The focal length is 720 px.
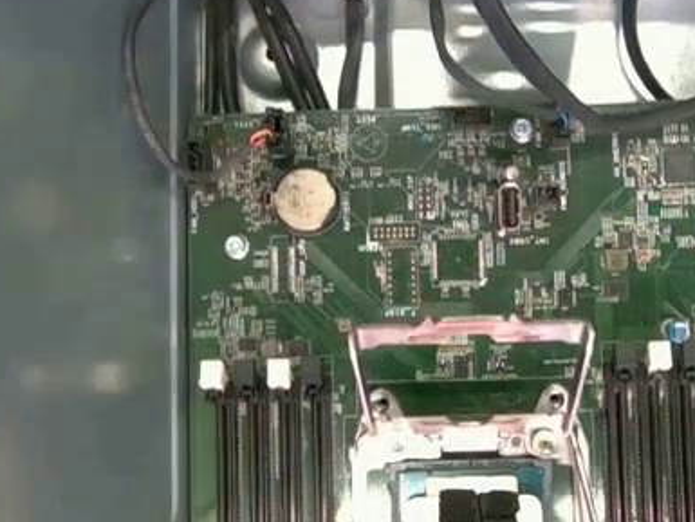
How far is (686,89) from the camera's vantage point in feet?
0.771

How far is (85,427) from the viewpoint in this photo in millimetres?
182

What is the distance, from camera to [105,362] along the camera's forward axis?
193mm

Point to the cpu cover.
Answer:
[472, 333]

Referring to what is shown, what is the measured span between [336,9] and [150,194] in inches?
3.76

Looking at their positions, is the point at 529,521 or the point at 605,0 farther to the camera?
the point at 605,0

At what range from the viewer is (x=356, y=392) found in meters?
0.233

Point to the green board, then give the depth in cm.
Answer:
[457,235], 23.1 cm

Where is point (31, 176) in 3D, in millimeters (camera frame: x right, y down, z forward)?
(-67, -18, 161)

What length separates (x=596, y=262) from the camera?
22.5cm

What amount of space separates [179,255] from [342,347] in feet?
0.198

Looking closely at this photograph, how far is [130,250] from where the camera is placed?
0.689 feet

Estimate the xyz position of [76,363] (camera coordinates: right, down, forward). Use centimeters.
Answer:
(-6.4, 2.4, 17.9)

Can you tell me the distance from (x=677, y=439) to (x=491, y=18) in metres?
0.141

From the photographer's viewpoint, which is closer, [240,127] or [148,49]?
[148,49]

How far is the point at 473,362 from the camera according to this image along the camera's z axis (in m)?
0.229

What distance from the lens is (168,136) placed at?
235 mm

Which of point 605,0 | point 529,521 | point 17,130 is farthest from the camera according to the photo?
point 605,0

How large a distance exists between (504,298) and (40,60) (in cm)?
14.5
